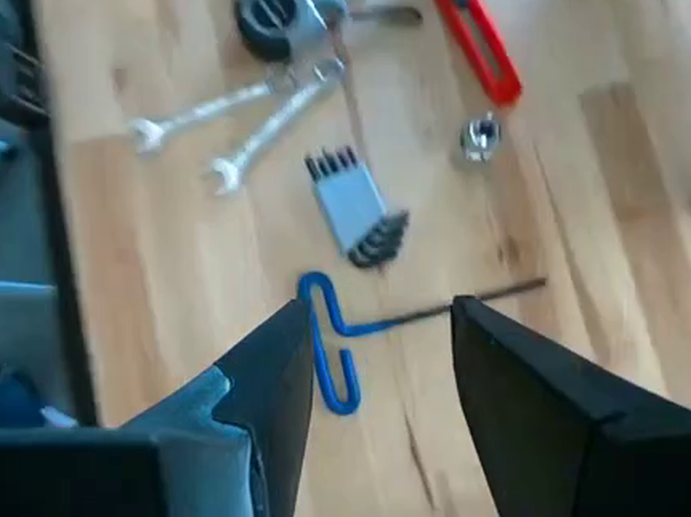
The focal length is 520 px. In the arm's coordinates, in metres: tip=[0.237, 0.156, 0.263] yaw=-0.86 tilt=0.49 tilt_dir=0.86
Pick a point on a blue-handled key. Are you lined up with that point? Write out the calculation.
Blue-handled key: pixel (335, 333)
Going straight down, the gripper lands at: (381, 305)
Gap right in the picture: about -0.034 m
Gap up in the picture: about -0.021 m
Picture right, in the arm's axes = (cos(yaw), sin(yaw)) = (cos(-0.86), sin(-0.86)) = (0.652, -0.758)
Picture up, in the arm's axes = (-sin(yaw), cos(yaw)) = (0.758, 0.652)
Move = gap right * picture right + gap up * picture up = -0.034 * (0.652, -0.758) + (-0.021) * (0.758, 0.652) = (-0.038, 0.012) m
Target = tip + move = (0.237, 0.156) + (-0.038, 0.012) = (0.199, 0.168) m
Length of the move = sqrt((-0.038)^2 + 0.012^2) = 0.040 m
Lined up (within 0.02 m)? 0.040 >= 0.02, so no
